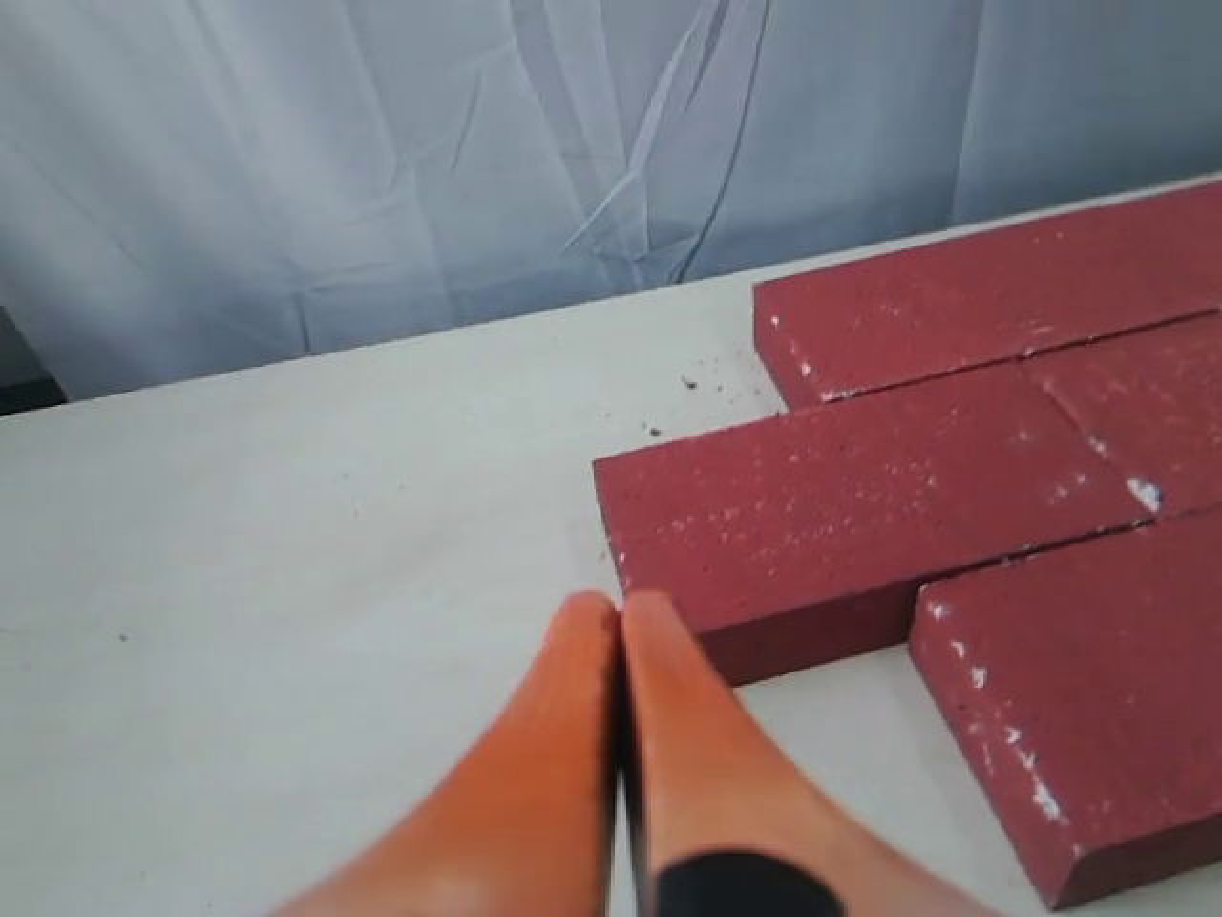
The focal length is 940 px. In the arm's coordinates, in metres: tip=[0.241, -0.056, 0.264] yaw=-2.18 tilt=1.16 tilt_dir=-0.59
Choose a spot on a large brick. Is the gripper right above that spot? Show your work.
Large brick: pixel (1142, 392)
Spot straight below the gripper: below the image
Error right in the image ≈ 0.257 m
Error up in the image ≈ 0.288 m
Image right, in the arm's axes = (cos(yaw), sin(yaw)) = (cos(-2.18), sin(-2.18)) = (-0.572, -0.820)
Image up, in the arm's axes = (-sin(yaw), cos(yaw)) = (0.820, -0.572)
Move = error right · image right + error up · image up = 0.257 · (-0.572, -0.820) + 0.288 · (0.820, -0.572) = (0.089, -0.375) m
New position = tip + move = (0.241, -0.056) + (0.089, -0.375) = (0.330, -0.431) m
Distance to move = √(0.089² + (-0.375)²) = 0.385 m
Lined up (within 0.02 m)? 0.385 ≥ 0.02, so no
